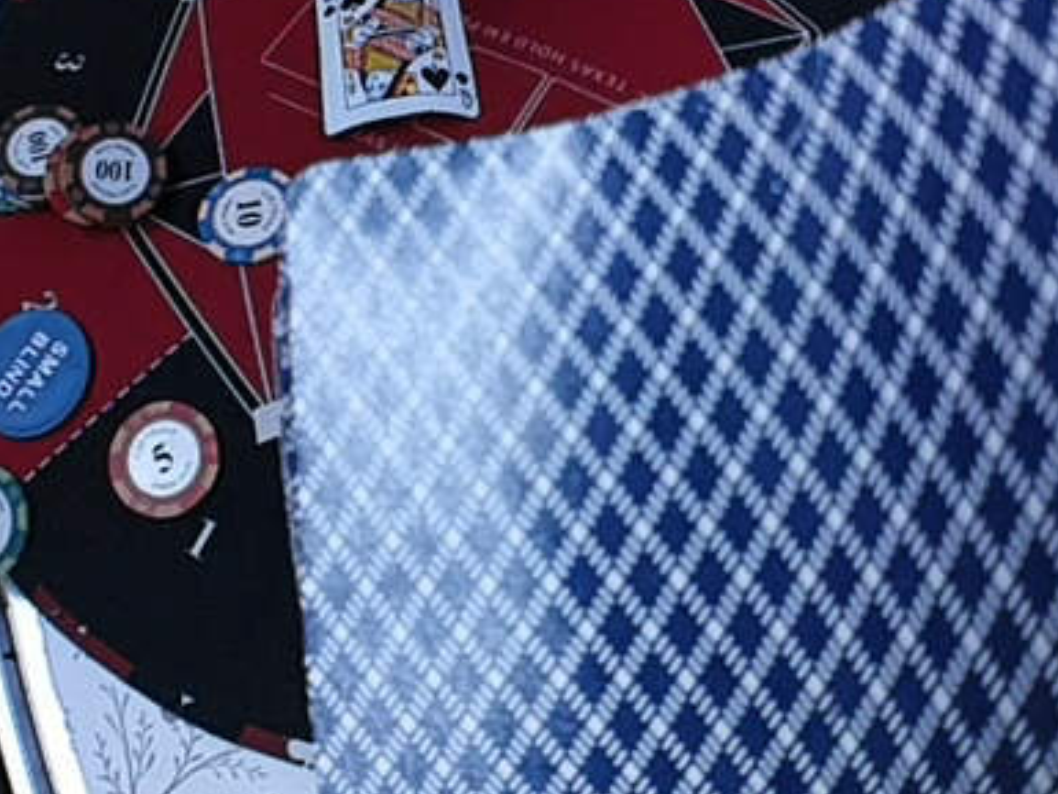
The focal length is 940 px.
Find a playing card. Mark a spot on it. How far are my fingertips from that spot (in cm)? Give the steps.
Where the fingertips would meet: pixel (629, 761), depth ≈ 9.3 cm
Playing card: pixel (397, 56), depth ≈ 34.9 cm
Ahead = object depth − fingertip depth = 34.9 − 9.3 = 25.6 cm
Right of the fingertips ≈ -8.7 cm
Down from the fingertips ≈ -14.0 cm
Total distance = √(ahead² + right² + down²) = √(25.6² + (-8.7)² + (-14.0)²) = 30.4 cm
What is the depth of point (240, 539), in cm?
27.1
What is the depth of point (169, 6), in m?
0.362
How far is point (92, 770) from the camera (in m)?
0.233
